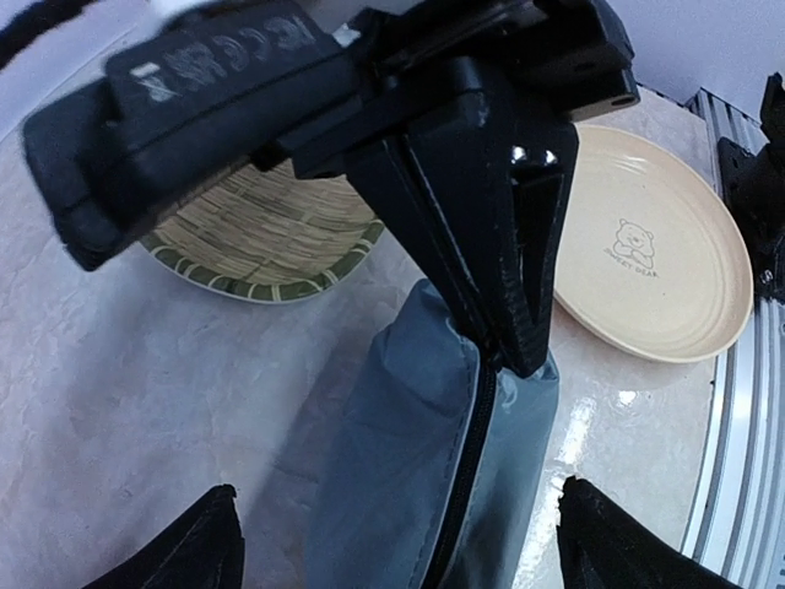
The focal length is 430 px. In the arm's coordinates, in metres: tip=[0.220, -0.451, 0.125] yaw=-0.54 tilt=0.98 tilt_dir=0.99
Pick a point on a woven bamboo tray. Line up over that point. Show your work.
Woven bamboo tray: at (260, 238)
Going straight down, the gripper lands at: (386, 516)
Gap right in the picture ≈ -0.077 m
Gap up in the picture ≈ 0.159 m
Picture right, in the arm's axes = (cos(yaw), sin(yaw)) = (cos(-0.54), sin(-0.54)) = (0.858, -0.514)
Picture up, in the arm's axes = (-sin(yaw), cos(yaw)) = (0.514, 0.858)
Move = gap right · picture right + gap up · picture up = -0.077 · (0.858, -0.514) + 0.159 · (0.514, 0.858) = (0.016, 0.176) m
New position = tip + move = (0.220, -0.451) + (0.016, 0.176) = (0.236, -0.275) m
Distance to move = √(0.016² + 0.176²) = 0.177 m
Lined up to begin with (within 0.02 m)? 0.177 ≥ 0.02, so no
